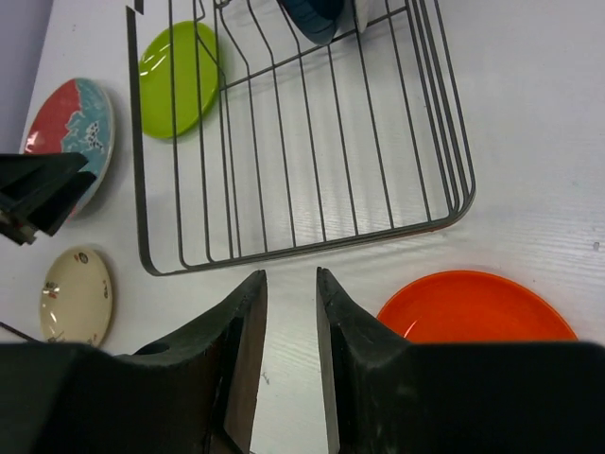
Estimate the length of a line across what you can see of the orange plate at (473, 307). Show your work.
Physical size: about 11.7 cm
Edges: (383, 306), (552, 306)
Size in pixels = 552 - 383 = 169 px
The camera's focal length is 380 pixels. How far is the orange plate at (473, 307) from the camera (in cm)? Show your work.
Depth = focal length * physical size / size in pixels = 380 * 11.7 / 169 = 26.3 cm
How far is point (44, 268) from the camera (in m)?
0.55
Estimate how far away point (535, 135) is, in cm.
28.0
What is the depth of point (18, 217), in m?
0.32
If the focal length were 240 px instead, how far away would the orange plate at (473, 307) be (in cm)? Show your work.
Depth = focal length * physical size / size in pixels = 240 * 11.7 / 169 = 16.6 cm
